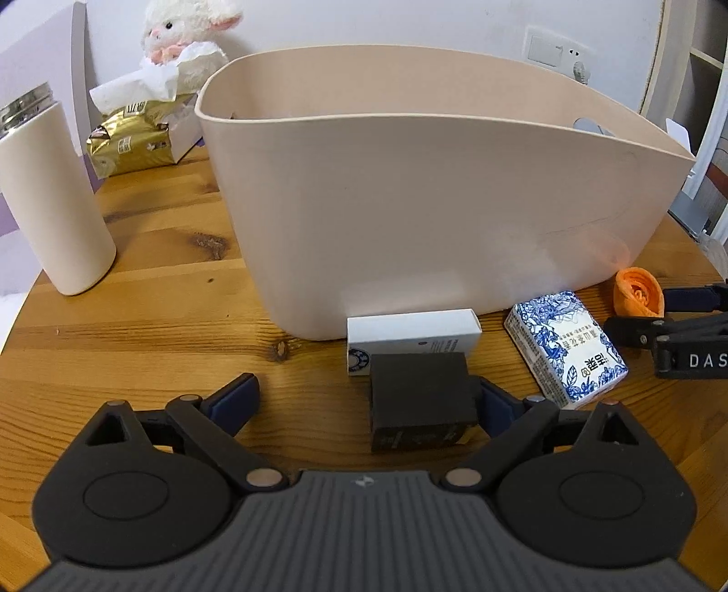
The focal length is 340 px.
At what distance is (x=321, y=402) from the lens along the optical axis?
0.153 m

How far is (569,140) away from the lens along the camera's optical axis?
91 mm

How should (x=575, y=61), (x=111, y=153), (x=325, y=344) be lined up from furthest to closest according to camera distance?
(x=575, y=61) > (x=111, y=153) > (x=325, y=344)

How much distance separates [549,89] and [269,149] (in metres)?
0.305

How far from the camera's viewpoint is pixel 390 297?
14.3 cm

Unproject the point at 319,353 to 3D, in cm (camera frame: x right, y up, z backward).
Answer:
(-2.4, -2.8, -17.0)

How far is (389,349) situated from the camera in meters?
0.145

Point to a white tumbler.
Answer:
(49,195)

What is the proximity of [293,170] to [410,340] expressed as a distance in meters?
0.085

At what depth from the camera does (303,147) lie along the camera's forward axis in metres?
0.082

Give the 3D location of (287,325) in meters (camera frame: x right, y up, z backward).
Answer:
(-0.037, -0.013, -0.156)

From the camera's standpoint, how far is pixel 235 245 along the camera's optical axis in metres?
0.225

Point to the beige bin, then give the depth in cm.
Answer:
(431, 192), 10.1 cm

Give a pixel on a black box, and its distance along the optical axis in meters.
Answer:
(421,401), 0.119 meters

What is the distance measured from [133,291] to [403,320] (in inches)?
7.18

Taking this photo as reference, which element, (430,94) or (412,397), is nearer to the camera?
(412,397)

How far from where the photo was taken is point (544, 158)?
96mm

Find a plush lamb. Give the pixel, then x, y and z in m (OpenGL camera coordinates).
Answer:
(182,37), at (-0.242, 0.342, -0.296)

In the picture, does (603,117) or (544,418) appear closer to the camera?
(544,418)

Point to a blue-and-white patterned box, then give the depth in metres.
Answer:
[563, 345], 0.150 metres

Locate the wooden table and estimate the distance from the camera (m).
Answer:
[159, 328], 0.176 m

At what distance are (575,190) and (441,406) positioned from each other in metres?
0.099

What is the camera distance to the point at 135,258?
215 millimetres
